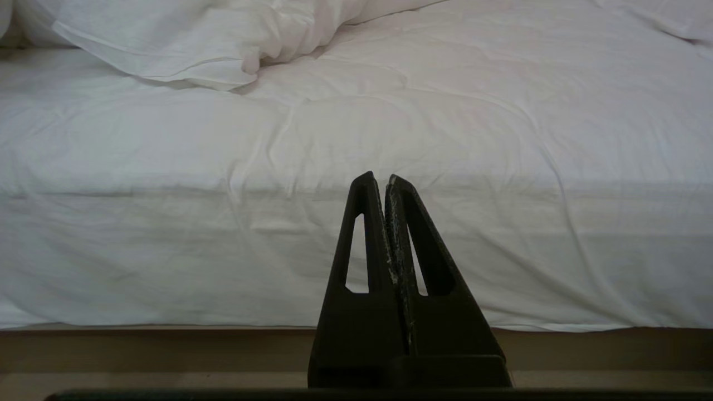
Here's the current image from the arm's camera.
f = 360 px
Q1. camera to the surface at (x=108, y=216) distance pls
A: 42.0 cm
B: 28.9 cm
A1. A

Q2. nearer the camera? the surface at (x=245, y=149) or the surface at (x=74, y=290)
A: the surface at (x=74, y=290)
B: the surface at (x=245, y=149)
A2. B

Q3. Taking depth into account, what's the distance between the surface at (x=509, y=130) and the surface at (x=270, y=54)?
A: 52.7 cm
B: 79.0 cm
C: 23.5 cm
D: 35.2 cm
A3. D

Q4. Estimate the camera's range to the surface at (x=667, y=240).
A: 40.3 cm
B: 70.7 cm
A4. A

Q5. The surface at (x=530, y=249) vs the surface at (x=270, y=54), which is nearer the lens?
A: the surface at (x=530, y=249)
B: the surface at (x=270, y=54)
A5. A

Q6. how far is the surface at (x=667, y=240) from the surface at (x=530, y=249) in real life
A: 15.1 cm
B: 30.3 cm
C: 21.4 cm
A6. A

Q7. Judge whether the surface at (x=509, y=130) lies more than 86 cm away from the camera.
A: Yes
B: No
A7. B

